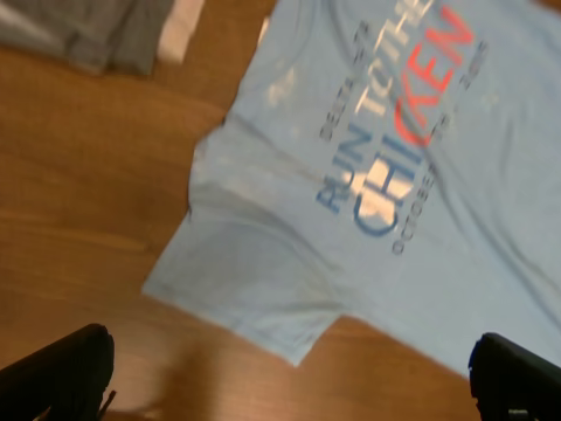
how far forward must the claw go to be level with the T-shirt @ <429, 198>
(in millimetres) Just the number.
345
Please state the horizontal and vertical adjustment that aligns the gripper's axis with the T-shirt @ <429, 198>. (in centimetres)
right: 16.0, then down: 11.4
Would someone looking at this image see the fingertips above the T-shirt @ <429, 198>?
no
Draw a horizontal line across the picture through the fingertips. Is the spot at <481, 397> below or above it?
below
